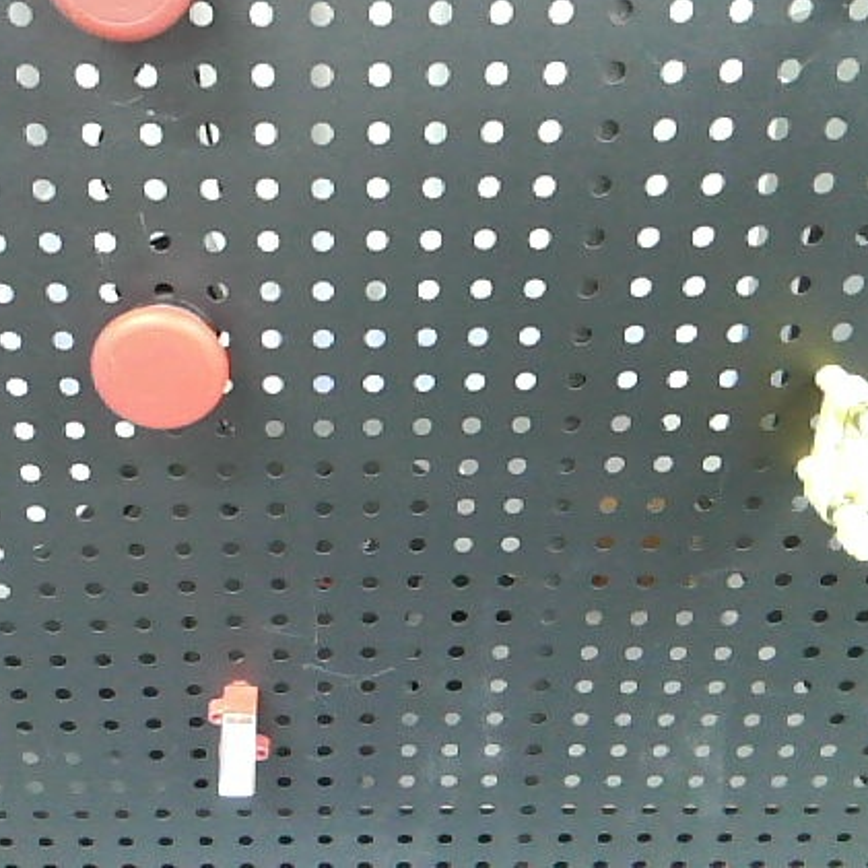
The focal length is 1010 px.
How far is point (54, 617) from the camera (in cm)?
35.4
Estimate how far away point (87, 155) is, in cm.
28.2
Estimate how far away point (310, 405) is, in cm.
32.0
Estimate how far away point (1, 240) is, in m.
0.29
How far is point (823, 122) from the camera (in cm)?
28.2
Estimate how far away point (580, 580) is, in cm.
35.2
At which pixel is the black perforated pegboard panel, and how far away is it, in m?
(528, 229), 0.294 m
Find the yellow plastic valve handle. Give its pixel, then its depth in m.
(848, 477), 0.300 m
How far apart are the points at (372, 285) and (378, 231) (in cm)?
1.7
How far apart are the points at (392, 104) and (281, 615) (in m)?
0.18
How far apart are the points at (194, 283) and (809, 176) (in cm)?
18.0
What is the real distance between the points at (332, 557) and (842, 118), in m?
0.20
